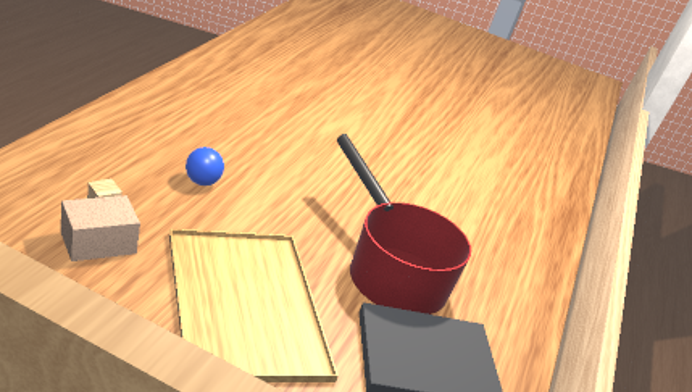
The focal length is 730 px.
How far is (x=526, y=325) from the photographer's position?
3.876ft

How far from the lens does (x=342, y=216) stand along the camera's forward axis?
129.8 cm

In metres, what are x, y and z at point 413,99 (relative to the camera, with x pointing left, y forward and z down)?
(-0.160, 1.805, -0.231)

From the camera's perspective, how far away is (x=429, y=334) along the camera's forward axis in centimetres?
106.2

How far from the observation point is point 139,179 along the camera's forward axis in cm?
122.5

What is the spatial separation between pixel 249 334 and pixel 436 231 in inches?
15.18

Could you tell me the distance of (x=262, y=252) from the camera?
1.146 meters

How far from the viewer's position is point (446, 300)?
3.769ft

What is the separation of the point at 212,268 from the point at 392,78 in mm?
949

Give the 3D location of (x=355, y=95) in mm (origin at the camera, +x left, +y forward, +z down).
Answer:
(-20, 1735, -231)

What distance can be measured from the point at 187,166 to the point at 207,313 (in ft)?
1.067

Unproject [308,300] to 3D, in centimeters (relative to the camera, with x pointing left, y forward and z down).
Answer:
(5.6, 108.0, 15.7)

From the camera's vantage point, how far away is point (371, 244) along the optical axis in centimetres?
109.5

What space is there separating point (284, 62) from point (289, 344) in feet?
3.153

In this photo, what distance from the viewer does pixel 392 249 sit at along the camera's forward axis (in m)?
1.249

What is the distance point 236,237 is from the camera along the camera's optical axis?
115.9 cm
